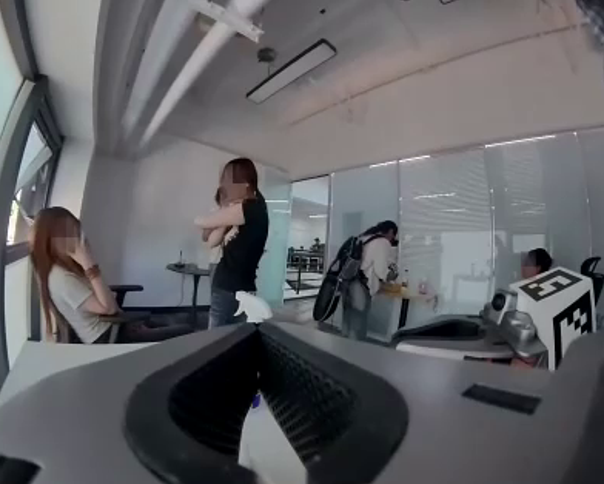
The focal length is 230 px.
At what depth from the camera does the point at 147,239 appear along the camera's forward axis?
8.457 ft

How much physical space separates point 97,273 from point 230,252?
662mm

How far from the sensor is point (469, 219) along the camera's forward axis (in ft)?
7.942

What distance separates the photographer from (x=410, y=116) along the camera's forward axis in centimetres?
283.2

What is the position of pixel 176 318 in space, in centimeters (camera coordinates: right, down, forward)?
(-162.8, 107.0, 277.9)

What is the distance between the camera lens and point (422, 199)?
279.6cm

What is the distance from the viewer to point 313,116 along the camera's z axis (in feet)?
12.998

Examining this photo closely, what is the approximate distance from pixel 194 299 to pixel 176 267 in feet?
1.716

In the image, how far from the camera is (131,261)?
2441mm

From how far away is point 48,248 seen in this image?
2.205 feet

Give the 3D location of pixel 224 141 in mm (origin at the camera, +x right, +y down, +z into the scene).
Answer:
(-1244, -1648, 3395)

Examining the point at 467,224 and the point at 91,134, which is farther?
the point at 467,224

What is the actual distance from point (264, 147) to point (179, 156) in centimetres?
164.4

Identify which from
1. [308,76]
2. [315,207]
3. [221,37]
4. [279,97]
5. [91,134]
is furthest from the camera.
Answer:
[315,207]

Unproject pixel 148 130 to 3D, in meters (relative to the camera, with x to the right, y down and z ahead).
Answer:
(-1.352, -0.986, 1.625)

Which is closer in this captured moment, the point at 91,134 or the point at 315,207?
the point at 91,134

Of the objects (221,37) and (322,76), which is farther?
(322,76)

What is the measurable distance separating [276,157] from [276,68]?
1.806 m

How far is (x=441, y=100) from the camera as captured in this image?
252.4 centimetres

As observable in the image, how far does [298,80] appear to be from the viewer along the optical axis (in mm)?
2910

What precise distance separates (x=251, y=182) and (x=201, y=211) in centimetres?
223.2

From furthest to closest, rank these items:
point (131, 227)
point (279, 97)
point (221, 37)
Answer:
point (279, 97) → point (131, 227) → point (221, 37)

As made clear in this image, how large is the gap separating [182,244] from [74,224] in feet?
7.474
